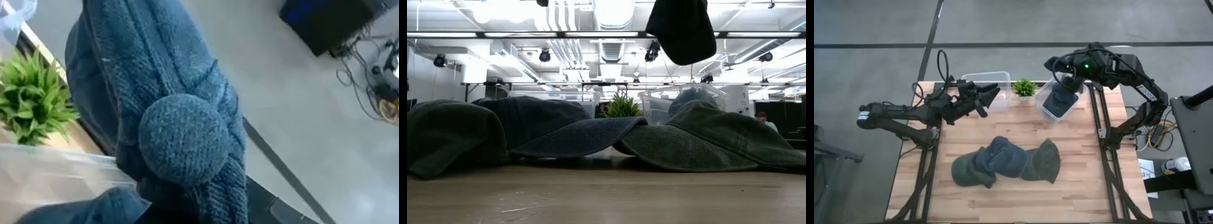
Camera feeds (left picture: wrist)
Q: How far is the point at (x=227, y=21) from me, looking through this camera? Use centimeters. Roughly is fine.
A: Somewhere near 225 centimeters.
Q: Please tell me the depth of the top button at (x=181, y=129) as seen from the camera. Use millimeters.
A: It's about 70 millimeters away.
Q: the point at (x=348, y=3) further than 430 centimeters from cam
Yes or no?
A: No.
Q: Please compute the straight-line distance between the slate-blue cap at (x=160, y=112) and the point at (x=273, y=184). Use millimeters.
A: I'd say 1856 millimeters.
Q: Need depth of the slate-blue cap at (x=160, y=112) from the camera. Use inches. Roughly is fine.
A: 3 inches from the camera.
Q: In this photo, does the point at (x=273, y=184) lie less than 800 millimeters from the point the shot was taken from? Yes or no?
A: No.
